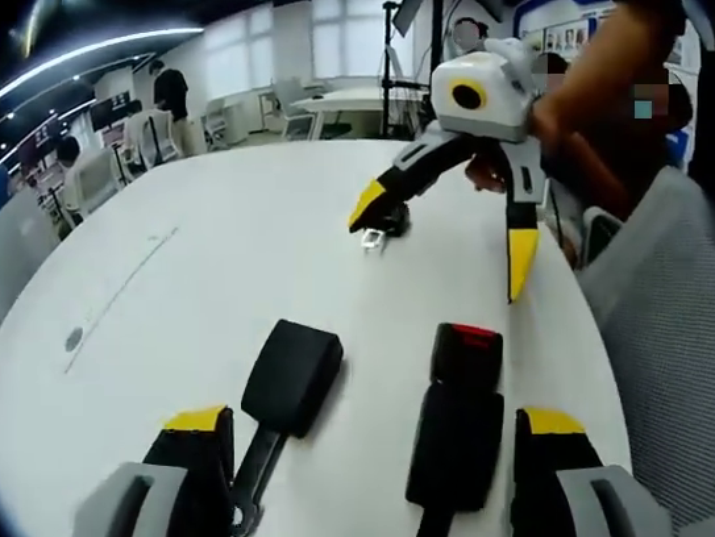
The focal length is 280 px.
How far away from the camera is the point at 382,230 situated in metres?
0.314

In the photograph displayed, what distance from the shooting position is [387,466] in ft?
0.456

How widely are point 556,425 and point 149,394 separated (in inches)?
10.97

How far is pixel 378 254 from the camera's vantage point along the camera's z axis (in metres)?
0.295

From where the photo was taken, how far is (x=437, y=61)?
67.2 cm

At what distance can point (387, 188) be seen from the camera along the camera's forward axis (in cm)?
22.2

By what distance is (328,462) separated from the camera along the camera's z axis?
0.143 m

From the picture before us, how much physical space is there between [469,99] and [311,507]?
0.292m

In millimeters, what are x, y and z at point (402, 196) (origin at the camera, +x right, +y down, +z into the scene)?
(37, -60, 225)

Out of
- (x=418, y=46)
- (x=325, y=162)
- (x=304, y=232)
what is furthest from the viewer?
(x=418, y=46)

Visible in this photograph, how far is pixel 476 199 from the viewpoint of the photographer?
1.267 ft

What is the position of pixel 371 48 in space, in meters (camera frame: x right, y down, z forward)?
(0.152, -2.979, 2.888)

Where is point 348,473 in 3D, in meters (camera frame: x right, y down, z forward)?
(-0.007, 0.125, 0.137)

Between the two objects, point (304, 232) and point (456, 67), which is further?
point (304, 232)

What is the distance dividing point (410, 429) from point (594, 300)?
254 millimetres

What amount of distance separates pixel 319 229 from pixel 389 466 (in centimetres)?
27.0

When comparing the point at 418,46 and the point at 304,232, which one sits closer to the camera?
the point at 304,232

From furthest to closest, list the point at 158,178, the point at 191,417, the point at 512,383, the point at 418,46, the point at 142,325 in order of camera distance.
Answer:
the point at 418,46 > the point at 158,178 > the point at 142,325 > the point at 512,383 > the point at 191,417

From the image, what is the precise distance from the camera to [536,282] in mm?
248

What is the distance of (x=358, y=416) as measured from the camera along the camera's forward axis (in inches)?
6.58

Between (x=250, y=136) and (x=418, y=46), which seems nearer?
(x=418, y=46)

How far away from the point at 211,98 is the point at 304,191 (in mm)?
4446

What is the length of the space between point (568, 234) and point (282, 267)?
713mm
